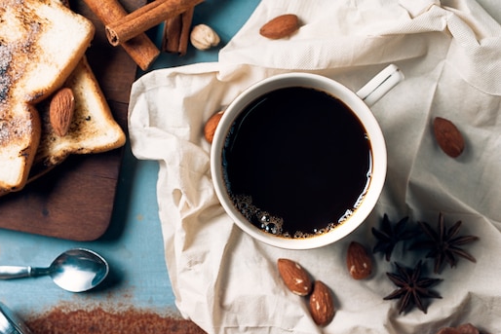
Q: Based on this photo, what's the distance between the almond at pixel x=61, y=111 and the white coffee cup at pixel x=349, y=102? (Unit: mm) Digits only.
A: 150
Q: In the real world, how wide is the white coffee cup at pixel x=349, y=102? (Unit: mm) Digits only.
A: 82
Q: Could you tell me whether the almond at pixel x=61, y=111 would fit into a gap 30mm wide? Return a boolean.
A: true
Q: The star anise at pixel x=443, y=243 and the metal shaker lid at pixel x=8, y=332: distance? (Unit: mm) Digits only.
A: 229
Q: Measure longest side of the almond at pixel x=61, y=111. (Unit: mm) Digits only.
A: 25
